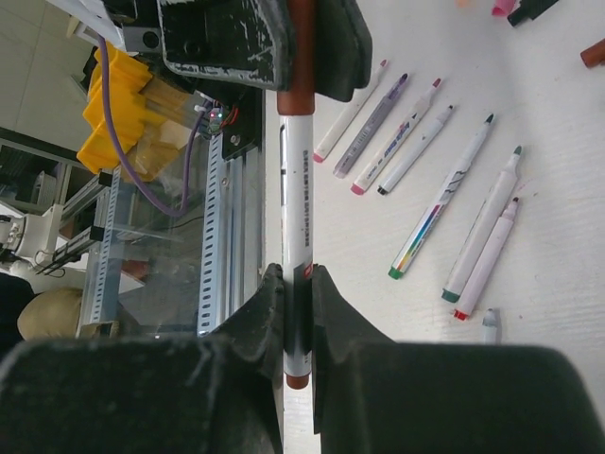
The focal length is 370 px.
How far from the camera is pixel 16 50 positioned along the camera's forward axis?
2.253m

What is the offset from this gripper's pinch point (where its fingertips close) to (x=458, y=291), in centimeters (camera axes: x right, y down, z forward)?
(10.3, 2.3, 9.2)

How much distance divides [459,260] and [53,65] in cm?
299.0

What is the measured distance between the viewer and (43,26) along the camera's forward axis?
2382 mm

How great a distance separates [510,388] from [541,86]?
10.81 inches

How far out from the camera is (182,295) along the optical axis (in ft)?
1.669

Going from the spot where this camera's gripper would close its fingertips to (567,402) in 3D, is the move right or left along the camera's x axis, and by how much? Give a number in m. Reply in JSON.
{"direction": "right", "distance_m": 0.024}

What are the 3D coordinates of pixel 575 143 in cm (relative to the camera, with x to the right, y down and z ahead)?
(16.5, -5.3, 22.1)

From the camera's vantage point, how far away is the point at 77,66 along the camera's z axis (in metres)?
2.521

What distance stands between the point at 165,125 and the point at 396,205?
542 millimetres

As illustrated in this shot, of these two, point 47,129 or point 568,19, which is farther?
point 47,129

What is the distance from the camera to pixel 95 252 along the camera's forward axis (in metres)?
0.768

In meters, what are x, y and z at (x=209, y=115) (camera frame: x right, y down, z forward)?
(-0.141, -0.169, 0.547)

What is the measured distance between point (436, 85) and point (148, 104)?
25.70 inches

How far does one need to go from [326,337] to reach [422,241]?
20.8 centimetres

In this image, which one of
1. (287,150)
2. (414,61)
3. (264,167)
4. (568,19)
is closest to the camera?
(287,150)

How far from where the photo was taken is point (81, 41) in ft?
8.402

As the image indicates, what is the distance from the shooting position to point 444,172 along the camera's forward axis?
275mm

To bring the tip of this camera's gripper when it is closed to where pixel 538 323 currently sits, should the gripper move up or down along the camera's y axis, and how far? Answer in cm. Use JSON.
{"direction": "down", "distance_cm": 3.7}

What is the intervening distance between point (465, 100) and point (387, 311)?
0.560 ft

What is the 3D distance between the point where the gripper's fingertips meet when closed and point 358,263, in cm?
16.8

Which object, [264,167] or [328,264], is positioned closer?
[328,264]

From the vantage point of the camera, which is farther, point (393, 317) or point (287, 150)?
point (393, 317)

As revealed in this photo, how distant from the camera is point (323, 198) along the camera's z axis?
0.353 meters

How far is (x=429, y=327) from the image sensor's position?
0.257 meters

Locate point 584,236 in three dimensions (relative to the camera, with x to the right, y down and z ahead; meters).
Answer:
(0.161, 0.004, 0.209)

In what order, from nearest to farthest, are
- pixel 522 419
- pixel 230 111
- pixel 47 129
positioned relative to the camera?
pixel 522 419, pixel 230 111, pixel 47 129
